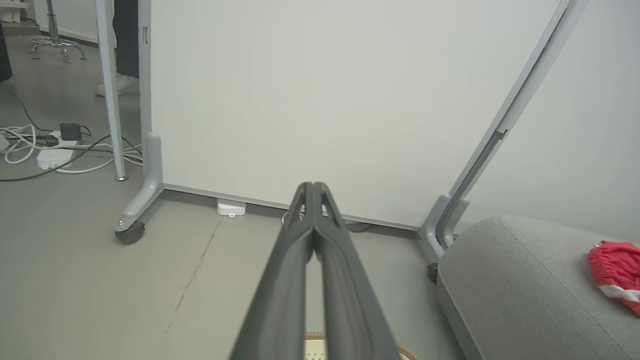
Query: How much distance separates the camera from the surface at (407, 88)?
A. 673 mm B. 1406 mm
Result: A
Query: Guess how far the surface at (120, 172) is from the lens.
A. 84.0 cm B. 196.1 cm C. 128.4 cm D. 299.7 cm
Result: A
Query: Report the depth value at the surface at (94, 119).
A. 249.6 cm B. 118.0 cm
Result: B
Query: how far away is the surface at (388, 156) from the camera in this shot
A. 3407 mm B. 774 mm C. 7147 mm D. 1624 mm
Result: B
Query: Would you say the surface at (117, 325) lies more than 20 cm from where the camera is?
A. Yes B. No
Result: A
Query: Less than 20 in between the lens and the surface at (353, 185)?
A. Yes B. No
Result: B
